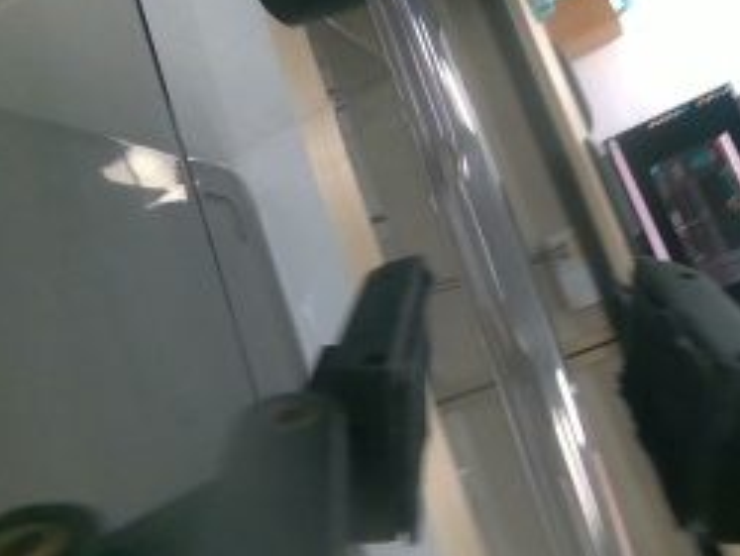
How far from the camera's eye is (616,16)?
364.5cm

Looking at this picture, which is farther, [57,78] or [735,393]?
[57,78]

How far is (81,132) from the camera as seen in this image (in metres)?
0.150

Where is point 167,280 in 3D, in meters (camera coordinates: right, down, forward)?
(-0.040, 0.001, 0.139)

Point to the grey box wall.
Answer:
[66,301]

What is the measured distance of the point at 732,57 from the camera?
11.540 feet

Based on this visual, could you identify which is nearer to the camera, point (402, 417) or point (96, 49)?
point (402, 417)

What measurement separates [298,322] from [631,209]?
152.8cm

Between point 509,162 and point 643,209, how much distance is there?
46.4 cm

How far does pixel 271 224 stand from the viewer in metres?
0.337

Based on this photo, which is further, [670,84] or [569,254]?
[670,84]

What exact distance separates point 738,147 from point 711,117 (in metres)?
0.104

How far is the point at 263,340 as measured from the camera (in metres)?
0.297

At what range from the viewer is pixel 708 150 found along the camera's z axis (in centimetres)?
155.0

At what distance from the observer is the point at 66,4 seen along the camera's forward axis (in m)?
0.151

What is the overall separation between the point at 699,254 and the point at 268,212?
1.510m

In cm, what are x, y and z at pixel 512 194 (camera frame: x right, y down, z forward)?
(32.3, -18.8, 142.5)

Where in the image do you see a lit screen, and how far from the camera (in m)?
(711, 206), 1.543 m

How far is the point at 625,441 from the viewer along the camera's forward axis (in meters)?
1.347
